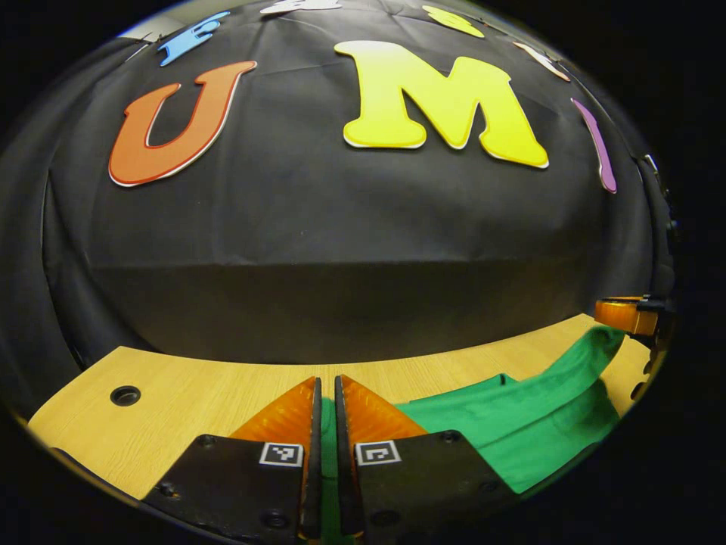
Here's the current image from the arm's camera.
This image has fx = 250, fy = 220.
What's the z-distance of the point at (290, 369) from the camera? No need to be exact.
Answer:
286 millimeters.
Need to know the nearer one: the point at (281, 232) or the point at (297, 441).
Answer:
The point at (297, 441).
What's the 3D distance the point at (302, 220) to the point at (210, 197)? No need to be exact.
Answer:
124 millimeters.
